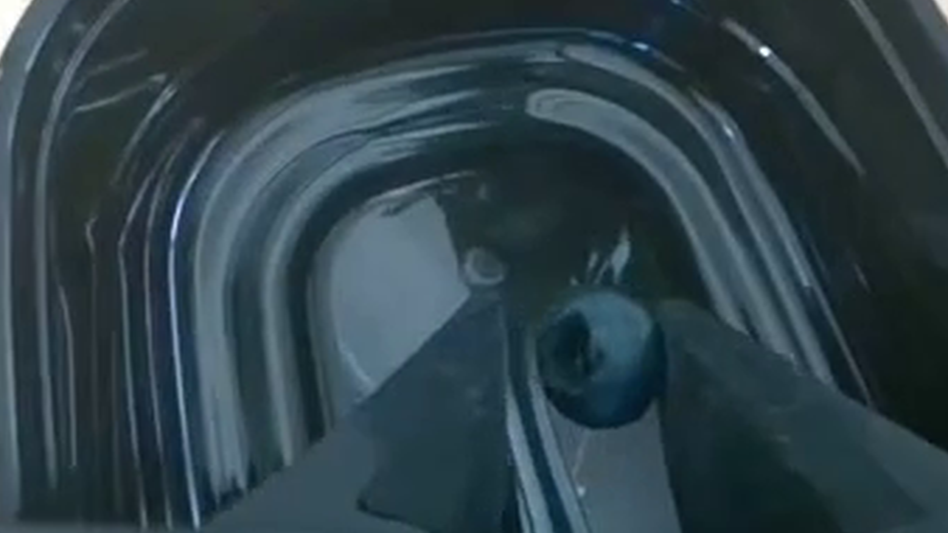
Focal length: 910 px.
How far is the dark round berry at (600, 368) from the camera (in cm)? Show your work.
Actual size ≈ 1.5 cm
Edge pixels: (600, 290), (600, 427)
Size in the image = 427 - 290 = 137 px
Depth = focal length · actual size / size in the image = 910 · 1.5 / 137 = 10.0 cm
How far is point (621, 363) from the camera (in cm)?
9.6
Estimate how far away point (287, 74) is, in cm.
16.9
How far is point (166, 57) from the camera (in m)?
0.15
